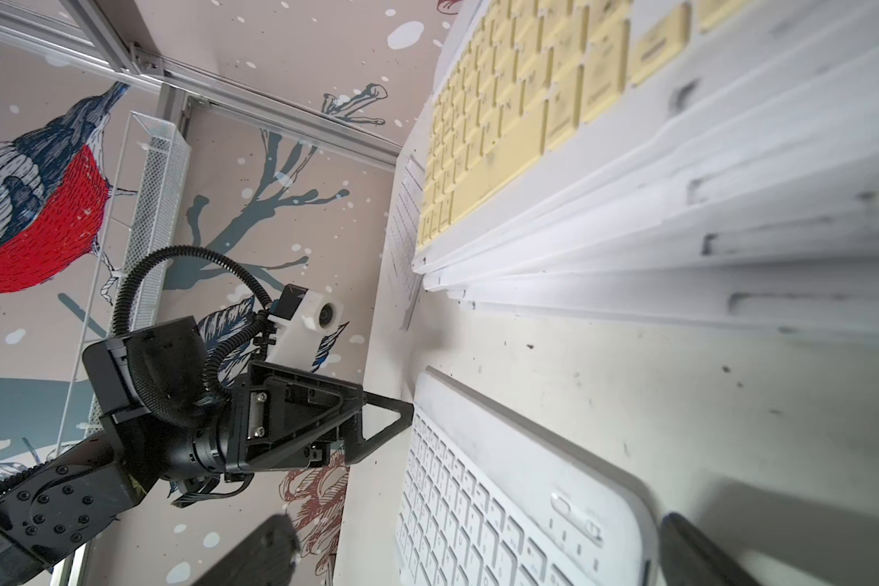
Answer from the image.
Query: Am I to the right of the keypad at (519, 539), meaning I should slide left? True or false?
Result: False
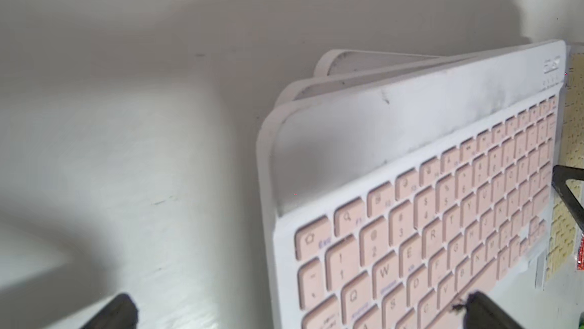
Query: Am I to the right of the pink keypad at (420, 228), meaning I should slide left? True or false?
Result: False
